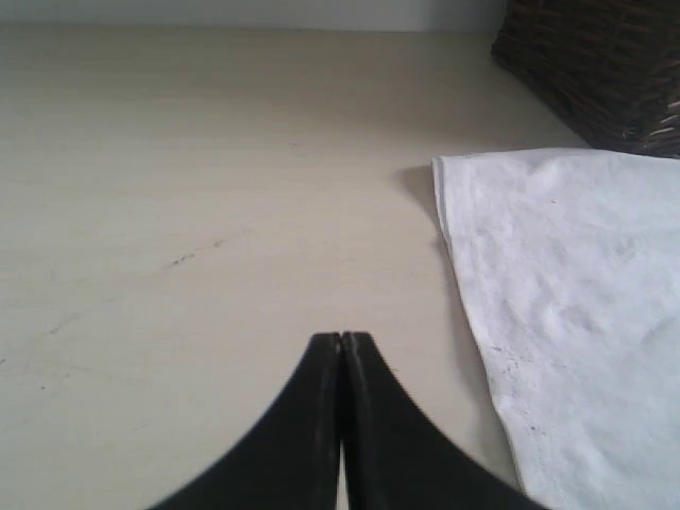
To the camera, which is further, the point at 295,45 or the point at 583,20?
the point at 295,45

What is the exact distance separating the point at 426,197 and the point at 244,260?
14.9 cm

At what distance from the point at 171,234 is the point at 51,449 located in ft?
0.478

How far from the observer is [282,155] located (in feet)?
1.385

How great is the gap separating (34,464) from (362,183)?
0.270 m

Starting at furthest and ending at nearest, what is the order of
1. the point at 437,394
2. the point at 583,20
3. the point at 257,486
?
the point at 583,20 → the point at 437,394 → the point at 257,486

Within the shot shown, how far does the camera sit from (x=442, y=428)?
26.4 cm

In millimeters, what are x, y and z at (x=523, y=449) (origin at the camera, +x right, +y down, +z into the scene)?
(90, 107, 258)

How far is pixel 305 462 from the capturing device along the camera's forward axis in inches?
2.68

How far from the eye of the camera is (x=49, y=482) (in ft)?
0.761

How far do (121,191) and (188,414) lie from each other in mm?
183

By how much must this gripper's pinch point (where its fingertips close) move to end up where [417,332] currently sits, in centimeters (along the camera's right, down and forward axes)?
(4.4, 2.7, 18.6)

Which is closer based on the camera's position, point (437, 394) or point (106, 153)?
point (437, 394)

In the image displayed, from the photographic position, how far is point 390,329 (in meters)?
0.306

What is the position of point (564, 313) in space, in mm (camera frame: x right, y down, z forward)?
(139, 50, 322)

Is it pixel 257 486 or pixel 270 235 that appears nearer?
pixel 257 486

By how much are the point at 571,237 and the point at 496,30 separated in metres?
0.370

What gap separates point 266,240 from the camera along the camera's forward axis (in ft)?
1.152

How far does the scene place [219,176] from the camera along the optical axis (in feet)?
1.299

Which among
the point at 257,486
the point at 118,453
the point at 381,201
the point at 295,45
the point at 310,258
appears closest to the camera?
the point at 257,486

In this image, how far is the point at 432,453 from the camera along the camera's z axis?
0.233 ft

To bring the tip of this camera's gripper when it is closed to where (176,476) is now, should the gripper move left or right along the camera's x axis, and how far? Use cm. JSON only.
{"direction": "left", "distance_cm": 7.4}

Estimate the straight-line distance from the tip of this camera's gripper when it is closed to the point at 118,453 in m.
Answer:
0.176

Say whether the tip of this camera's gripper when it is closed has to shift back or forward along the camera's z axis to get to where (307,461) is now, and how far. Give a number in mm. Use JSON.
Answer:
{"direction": "back", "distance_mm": 51}

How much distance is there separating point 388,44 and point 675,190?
327 millimetres

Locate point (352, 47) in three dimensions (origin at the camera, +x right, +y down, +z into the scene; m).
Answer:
(0.016, -0.204, 0.581)

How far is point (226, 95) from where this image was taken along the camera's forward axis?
482 millimetres
